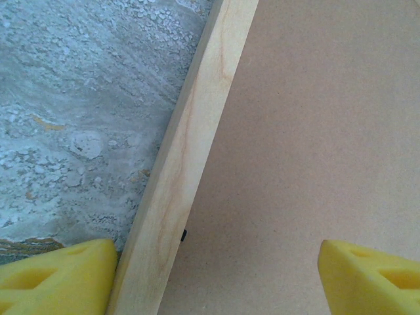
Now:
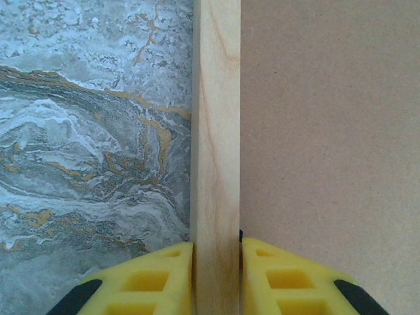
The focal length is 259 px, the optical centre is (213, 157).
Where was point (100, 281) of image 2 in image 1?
on the gripper
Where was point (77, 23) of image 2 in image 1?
[79, 185]
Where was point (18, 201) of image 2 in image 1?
out of view
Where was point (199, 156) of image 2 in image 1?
moved
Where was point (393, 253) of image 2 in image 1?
out of view
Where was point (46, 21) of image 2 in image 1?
[47, 185]
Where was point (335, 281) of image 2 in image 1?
on the gripper
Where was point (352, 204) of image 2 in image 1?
out of view
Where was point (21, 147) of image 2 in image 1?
out of view
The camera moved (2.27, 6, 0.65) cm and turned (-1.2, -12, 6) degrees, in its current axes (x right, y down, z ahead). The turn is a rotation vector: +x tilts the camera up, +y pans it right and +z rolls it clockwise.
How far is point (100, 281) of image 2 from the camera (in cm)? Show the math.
In image 1: it moves with the camera, so can't triangulate
Depth ≈ 6.2 cm
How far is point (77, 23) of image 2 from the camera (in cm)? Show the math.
In image 1: (79, 185)
Lens distortion: small
Corrected for the turn = (79, 185) rotated by (1.2, 12, -6) degrees = (145, 188)
Shift in y = 188 - 23 = 165 px
Pixels from centre = 188 - 157 = 31 px
Depth = (focal length * move down - pixels from centre * move ahead) / shift = (259 * 6 - 31 * 0.65) / 165 = (1554 - 20.15) / 165 = 1533.85 / 165 = 9.3 cm
